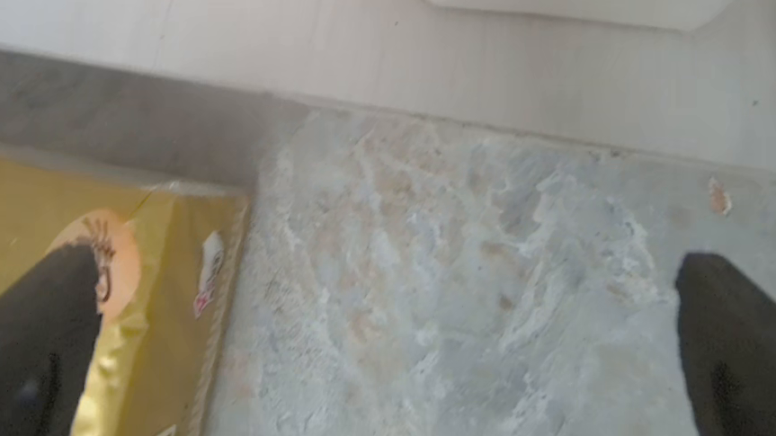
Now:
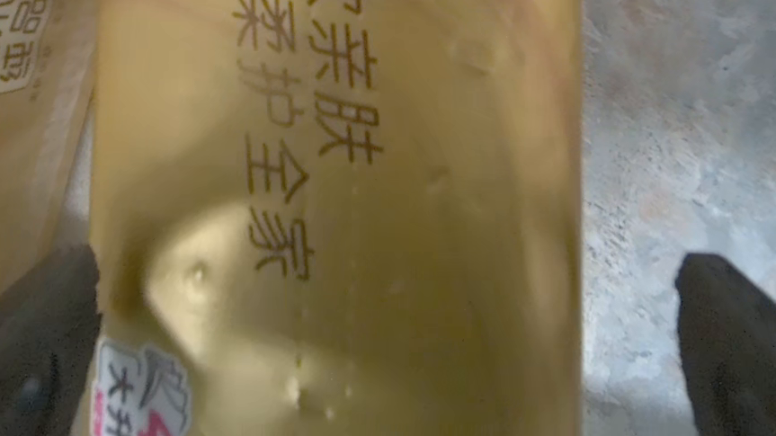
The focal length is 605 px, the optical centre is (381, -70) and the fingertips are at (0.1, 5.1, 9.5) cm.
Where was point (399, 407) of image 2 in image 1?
out of view
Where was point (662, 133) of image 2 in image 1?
[382, 429]
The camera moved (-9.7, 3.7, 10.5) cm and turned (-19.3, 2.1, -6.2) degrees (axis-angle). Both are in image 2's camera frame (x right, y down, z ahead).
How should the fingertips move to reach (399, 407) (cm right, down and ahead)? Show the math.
In image 1: out of view, so can't triangulate
Estimated depth ≈ 9.3 cm
Right of the camera ≈ 0.3 cm
Down from the camera ≈ 6.9 cm
From the fingertips = (right, down, depth) - fingertips = (0.3, 6.9, 9.3) - (0.1, 5.1, 9.5) = (0.2, 1.8, -0.2) cm
Would the fingertips close on that exact spot? maybe
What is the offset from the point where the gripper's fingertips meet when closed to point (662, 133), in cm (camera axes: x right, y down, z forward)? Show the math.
In image 1: (382, 429)
Lens distortion: small
Corrected for the turn = (382, 429) rotated by (19.3, -2.1, 6.2) degrees = (327, 150)
Disparity in x = 327 - 662 = -335 px
Pixels from centre = 327 - 381 = -54 px
Depth = (focal length * move right - pixels from centre * move ahead) / disparity = (605 * (-9.7) - (-54) * 10.5) / (-335) = (-5868.5 - (-567)) / (-335) = -5301.5 / (-335) = 15.8 cm
Right of the camera ≈ 7.3 cm
Down from the camera ≈ 4.9 cm
From the fingertips = (right, down, depth) - fingertips = (7.3, 4.9, 15.8) - (0.1, 5.1, 9.5) = (7.2, -0.2, 6.3) cm
Would the fingertips close on that exact spot? no
